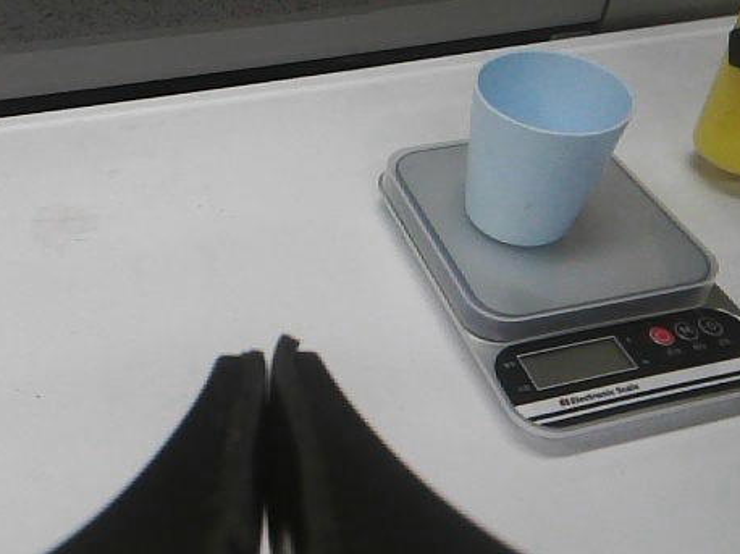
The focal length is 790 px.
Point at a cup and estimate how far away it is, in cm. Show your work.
Position in the image: (550, 117)
Opposite edges: (485, 234), (574, 56)
Apparent span = sqrt((574 - 485)**2 + (234 - 56)**2) = 199 px
Physical span ~ 10.2 cm
Depth = focal length * physical span / apparent span = 790 * 10.2 / 199 = 40.5 cm
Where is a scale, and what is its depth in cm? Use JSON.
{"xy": [600, 330], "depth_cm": 40.6}
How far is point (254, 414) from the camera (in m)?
0.10
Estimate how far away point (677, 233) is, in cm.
44.1
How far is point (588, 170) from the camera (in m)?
0.39
